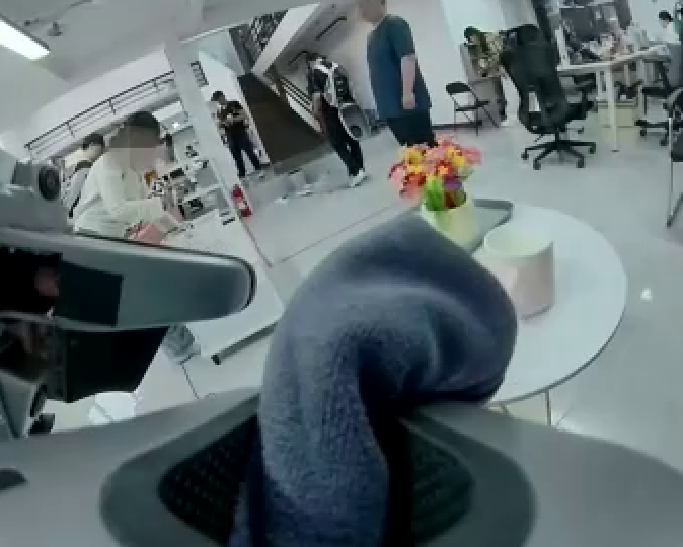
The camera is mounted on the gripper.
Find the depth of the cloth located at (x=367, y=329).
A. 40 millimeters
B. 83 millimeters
B
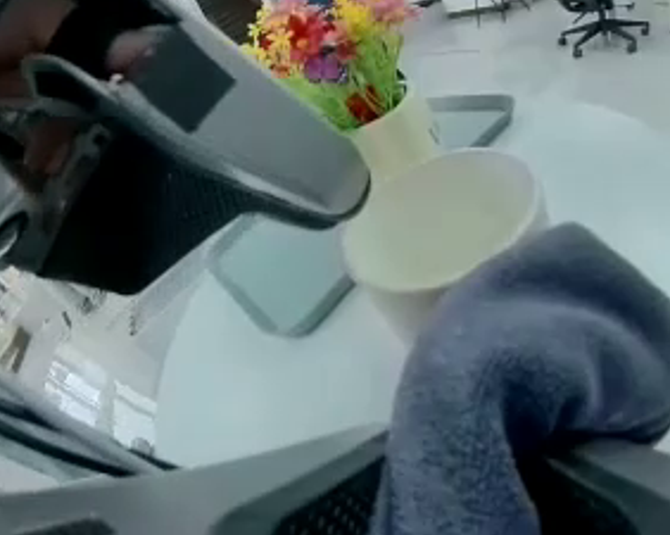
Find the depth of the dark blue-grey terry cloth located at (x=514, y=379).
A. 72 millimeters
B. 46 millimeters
A
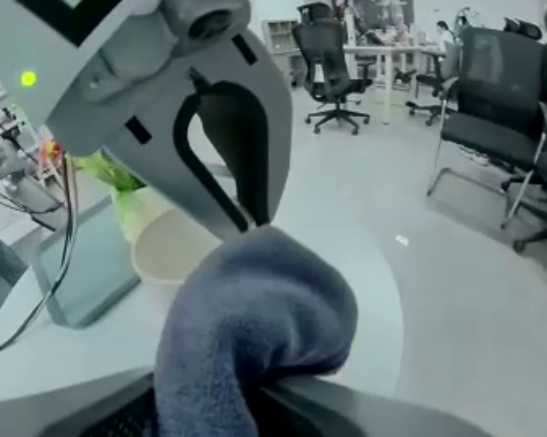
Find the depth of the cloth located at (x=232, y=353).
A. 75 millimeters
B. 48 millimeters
A
